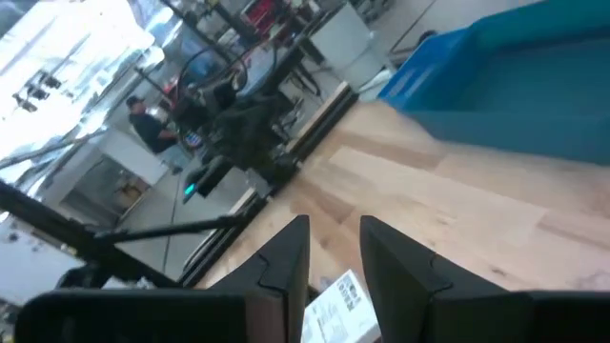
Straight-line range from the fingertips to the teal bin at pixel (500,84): 43.6 centimeters.
